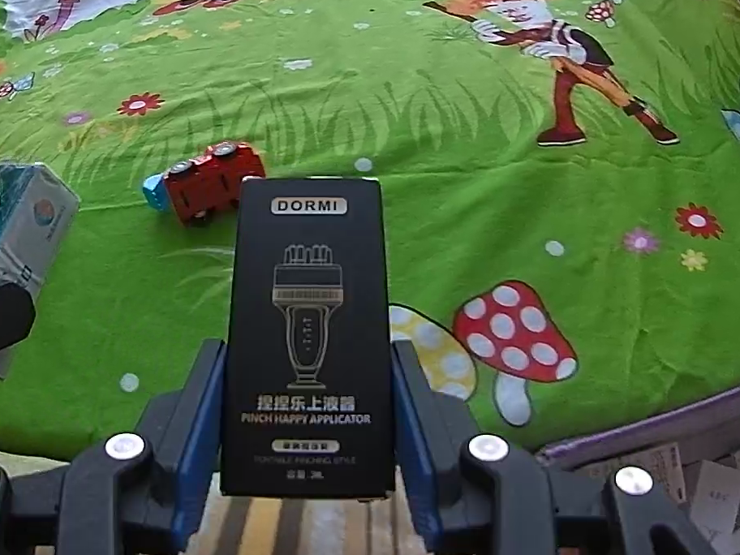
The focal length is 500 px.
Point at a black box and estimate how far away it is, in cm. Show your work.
Pixel: (307, 377)
Edge pixels: (229, 338), (389, 338)
Span in pixels = 389 - 229 = 160 px
Actual span: about 3.7 cm
Depth = focal length * actual span / span in pixels = 500 * 3.7 / 160 = 11.6 cm
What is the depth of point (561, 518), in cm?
6.1
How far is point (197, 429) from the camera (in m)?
0.086
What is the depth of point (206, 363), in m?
0.106
